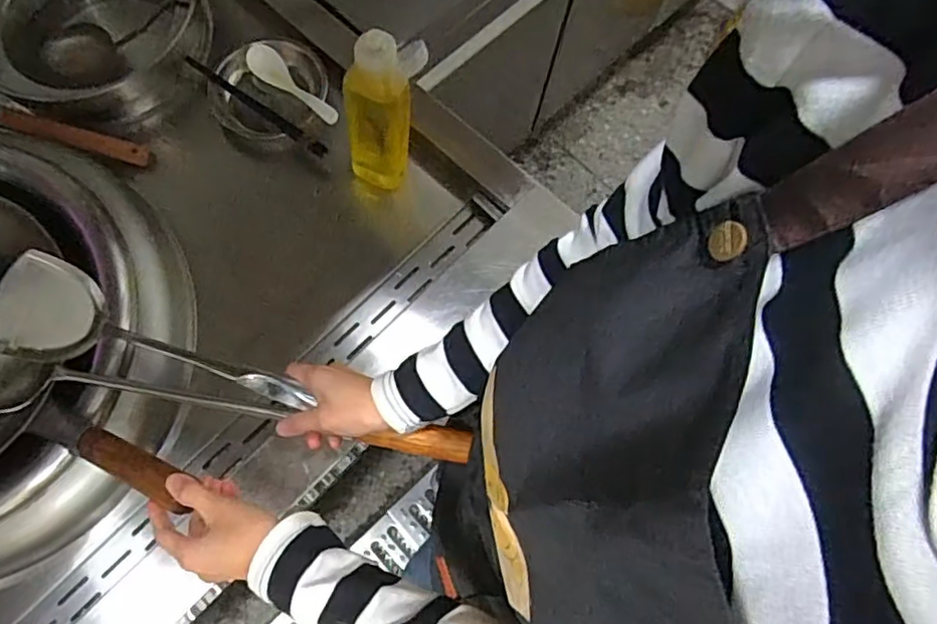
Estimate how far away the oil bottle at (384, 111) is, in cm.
70.3
